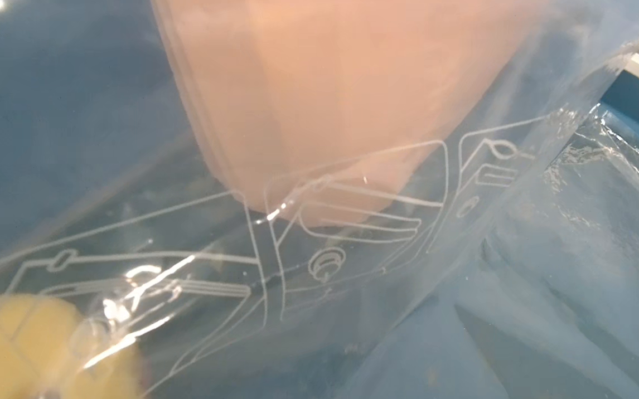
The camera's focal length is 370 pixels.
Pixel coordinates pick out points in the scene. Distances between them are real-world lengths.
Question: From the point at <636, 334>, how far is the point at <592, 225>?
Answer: 7.1 cm.

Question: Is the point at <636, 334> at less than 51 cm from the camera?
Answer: Yes.

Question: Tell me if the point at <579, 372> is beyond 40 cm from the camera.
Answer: No.

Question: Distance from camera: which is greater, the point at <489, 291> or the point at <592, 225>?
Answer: The point at <592, 225>.

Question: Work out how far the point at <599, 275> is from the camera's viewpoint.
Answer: 23.7 cm.

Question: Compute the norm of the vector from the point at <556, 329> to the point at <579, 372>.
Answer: 2.4 cm.

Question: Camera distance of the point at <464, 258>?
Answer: 23.3 cm.

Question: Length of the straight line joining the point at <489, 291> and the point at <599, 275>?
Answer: 8.5 cm.

